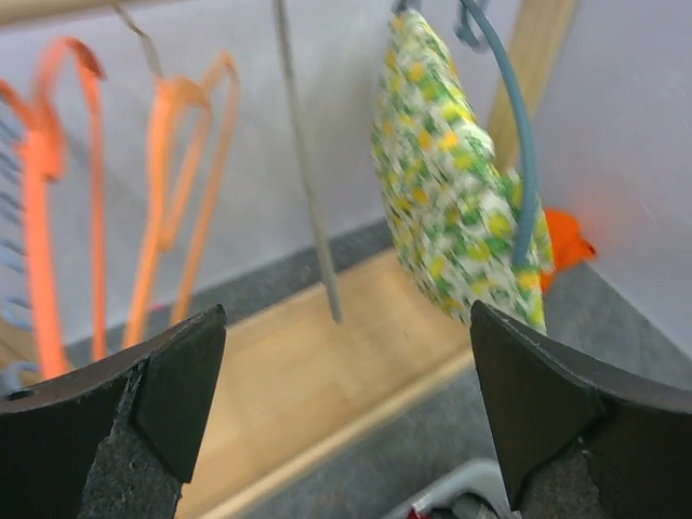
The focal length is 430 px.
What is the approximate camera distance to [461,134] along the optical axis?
0.408 meters

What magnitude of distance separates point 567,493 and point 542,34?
43.0cm

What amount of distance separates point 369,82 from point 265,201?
0.821 feet

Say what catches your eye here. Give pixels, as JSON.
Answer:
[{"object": "brighter red-orange hanger", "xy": [43, 195]}]

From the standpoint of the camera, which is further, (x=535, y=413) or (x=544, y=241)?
(x=544, y=241)

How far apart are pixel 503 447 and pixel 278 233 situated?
27.03 inches

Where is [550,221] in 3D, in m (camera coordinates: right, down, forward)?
(0.396, -0.079, 0.841)

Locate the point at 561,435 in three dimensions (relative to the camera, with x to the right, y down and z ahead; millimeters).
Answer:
(42, 35, 85)

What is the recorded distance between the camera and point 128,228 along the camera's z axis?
23.89 inches

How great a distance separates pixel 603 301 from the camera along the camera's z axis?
77.6cm

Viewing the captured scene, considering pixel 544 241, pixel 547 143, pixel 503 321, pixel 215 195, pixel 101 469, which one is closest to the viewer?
pixel 101 469

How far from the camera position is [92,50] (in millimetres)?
433

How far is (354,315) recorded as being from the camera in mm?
728

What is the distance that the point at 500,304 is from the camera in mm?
410

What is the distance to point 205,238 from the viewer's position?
69.0 centimetres

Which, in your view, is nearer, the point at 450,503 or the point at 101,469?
the point at 101,469

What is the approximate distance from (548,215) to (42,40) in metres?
0.838

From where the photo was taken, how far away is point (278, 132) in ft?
2.042
